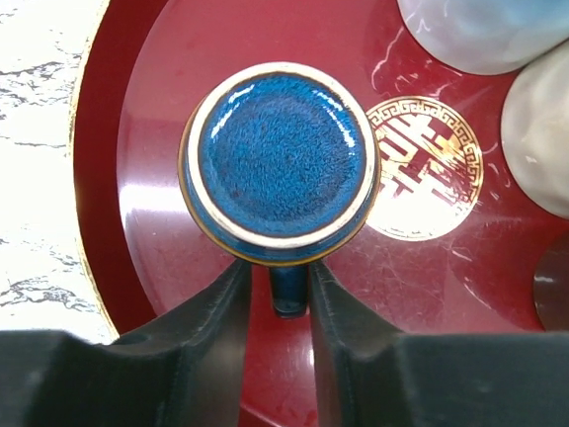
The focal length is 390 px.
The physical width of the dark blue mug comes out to 2.1 inches.
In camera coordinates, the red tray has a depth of 7.1 inches.
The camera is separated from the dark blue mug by 4.1 inches.
